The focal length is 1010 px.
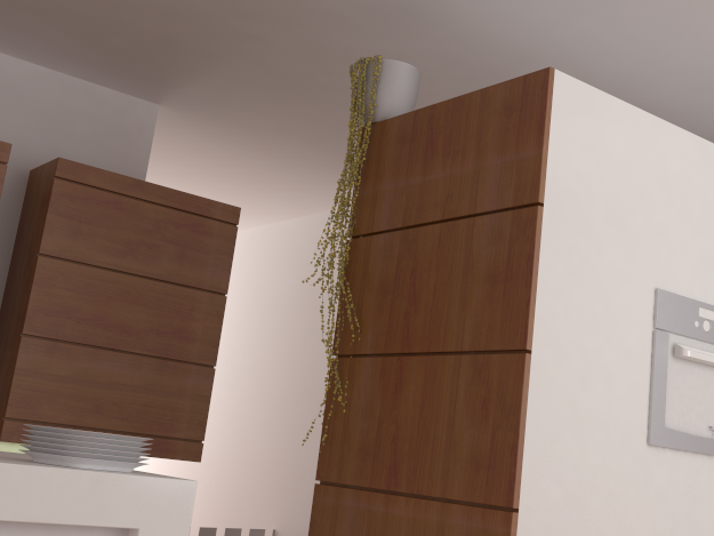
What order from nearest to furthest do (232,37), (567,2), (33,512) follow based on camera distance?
(33,512) → (567,2) → (232,37)

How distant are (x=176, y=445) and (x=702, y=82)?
9.03ft

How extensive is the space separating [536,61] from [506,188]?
133 cm

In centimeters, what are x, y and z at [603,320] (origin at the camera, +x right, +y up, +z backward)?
(69, -15, -282)

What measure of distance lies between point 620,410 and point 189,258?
97.5 inches

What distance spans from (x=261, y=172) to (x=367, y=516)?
3394mm

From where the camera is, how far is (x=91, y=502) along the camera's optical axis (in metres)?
1.97

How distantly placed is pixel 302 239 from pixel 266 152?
1.43 m

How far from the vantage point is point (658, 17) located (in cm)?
347

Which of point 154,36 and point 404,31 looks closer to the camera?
point 404,31

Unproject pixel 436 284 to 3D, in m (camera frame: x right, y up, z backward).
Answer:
(0.24, -0.05, -2.99)

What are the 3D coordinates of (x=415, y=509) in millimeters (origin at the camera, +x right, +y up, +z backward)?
(164, -671, -2863)

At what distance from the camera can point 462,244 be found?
116 inches

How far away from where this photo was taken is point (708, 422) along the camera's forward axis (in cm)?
305

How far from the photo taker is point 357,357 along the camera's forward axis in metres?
3.28

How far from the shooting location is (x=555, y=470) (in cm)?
266

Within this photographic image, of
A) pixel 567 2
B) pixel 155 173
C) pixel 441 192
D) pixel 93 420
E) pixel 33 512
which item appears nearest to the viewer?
pixel 33 512

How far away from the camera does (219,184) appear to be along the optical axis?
6522 mm

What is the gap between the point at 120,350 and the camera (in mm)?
4516

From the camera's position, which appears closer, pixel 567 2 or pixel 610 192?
pixel 610 192

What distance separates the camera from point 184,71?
4.60 m

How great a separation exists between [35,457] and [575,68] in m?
2.70
